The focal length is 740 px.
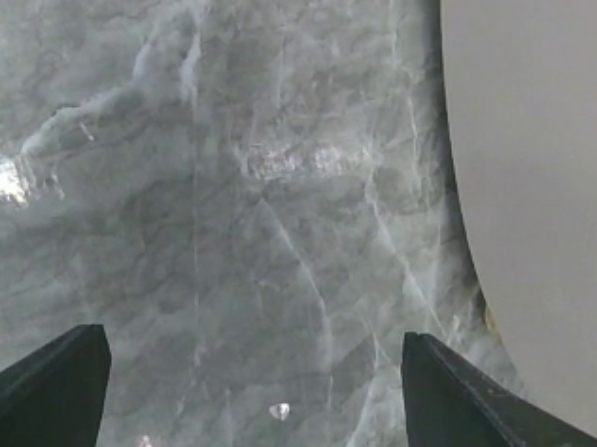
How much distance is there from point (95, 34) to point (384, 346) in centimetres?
14.5

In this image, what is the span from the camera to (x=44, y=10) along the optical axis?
0.226 metres

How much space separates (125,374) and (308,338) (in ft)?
0.210

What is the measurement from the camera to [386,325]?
0.267m

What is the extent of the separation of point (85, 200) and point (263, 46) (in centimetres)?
7.7

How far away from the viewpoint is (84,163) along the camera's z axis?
0.762 ft

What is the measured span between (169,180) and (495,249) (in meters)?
0.107

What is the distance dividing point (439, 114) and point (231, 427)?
0.133 m

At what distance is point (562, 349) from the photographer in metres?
0.214

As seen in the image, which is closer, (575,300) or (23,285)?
(575,300)

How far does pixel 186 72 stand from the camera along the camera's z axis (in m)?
0.240

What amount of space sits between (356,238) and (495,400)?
6.28 inches

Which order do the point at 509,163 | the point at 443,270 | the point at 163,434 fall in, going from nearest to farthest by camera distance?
the point at 509,163 < the point at 163,434 < the point at 443,270

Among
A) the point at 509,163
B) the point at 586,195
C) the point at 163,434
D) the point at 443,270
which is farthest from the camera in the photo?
the point at 443,270

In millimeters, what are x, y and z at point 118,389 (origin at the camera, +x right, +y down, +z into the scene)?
(-59, 55, 240)

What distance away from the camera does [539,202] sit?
0.210m

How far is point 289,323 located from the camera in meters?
0.256

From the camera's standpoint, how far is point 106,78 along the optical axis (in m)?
0.233

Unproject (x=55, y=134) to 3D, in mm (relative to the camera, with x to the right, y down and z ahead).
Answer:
(-75, -27, 229)

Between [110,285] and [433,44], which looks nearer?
[110,285]

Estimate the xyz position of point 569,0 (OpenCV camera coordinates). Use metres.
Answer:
(0.066, -0.054, 0.183)

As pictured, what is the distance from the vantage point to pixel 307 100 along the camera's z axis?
0.829 feet

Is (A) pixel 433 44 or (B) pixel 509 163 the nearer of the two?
(B) pixel 509 163
